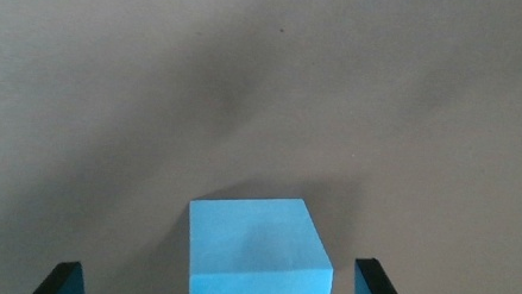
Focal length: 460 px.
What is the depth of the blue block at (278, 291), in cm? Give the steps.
Actual size ≈ 5.6 cm
Endpoints: (190, 291), (329, 291)
Size in the image = 329 - 190 = 139 px
Depth = focal length · actual size / size in the image = 460 · 5.6 / 139 = 18.5 cm
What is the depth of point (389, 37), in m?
0.227
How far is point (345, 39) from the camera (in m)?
0.225
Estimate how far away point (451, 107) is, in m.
0.243
